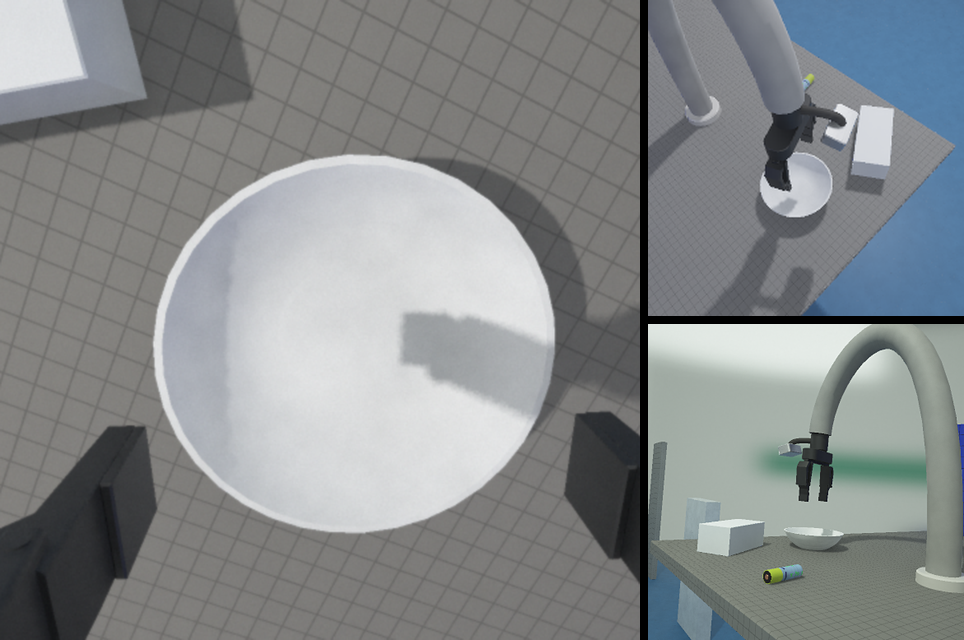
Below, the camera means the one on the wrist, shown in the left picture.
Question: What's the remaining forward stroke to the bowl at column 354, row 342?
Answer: 113 millimeters

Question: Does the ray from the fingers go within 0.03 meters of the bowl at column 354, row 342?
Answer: yes

